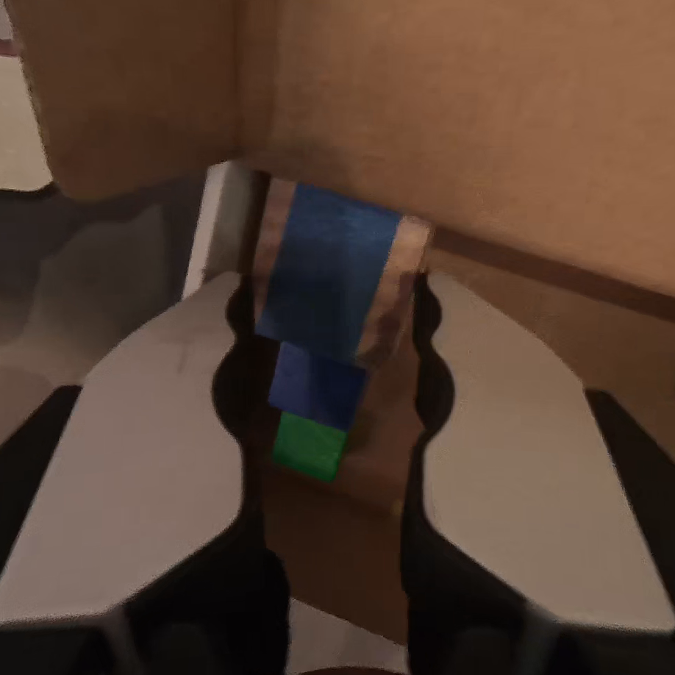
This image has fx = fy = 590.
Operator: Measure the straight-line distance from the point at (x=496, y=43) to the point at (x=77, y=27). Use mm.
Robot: 62 mm
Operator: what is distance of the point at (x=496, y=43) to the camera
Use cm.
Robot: 9.3 cm
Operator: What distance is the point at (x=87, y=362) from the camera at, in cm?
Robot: 21.0 cm
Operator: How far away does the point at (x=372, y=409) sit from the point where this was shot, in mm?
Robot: 190 mm
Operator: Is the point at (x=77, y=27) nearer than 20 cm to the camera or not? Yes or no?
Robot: yes
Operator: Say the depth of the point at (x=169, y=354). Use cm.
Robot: 10.0 cm
